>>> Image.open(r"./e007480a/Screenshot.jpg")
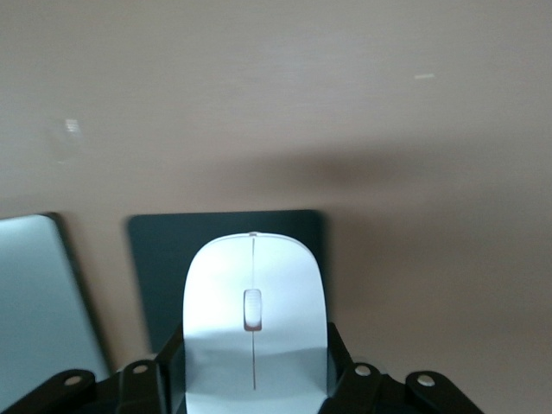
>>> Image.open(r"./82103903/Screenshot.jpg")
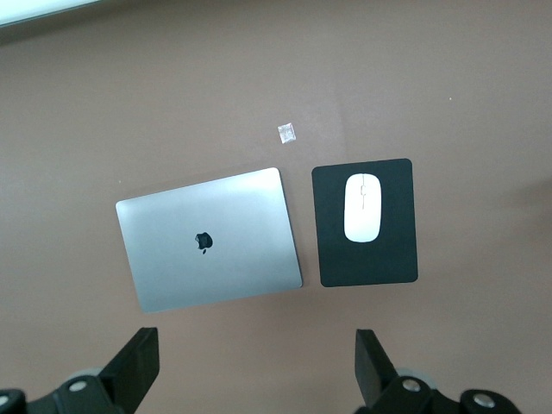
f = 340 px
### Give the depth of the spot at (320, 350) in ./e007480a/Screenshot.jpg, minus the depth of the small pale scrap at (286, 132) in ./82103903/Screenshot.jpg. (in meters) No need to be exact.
-0.42 m.

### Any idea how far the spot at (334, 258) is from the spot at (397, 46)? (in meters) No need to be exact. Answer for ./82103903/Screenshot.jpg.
0.36 m.

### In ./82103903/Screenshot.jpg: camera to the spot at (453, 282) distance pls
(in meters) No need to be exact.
0.55 m.

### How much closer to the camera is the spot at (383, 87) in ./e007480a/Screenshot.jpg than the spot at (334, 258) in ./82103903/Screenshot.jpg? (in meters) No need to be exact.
0.35 m.

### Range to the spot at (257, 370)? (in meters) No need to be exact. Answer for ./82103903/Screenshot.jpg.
0.61 m.

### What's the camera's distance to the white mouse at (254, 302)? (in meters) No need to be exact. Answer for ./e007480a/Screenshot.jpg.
0.14 m.

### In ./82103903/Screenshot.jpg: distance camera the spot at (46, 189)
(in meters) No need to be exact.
0.62 m.

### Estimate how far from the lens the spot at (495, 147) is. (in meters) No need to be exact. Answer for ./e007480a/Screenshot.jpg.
0.22 m.

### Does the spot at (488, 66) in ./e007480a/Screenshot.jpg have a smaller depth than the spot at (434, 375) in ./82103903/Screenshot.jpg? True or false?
True.

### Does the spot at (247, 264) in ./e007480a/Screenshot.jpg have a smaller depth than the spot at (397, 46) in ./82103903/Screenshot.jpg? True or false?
True.

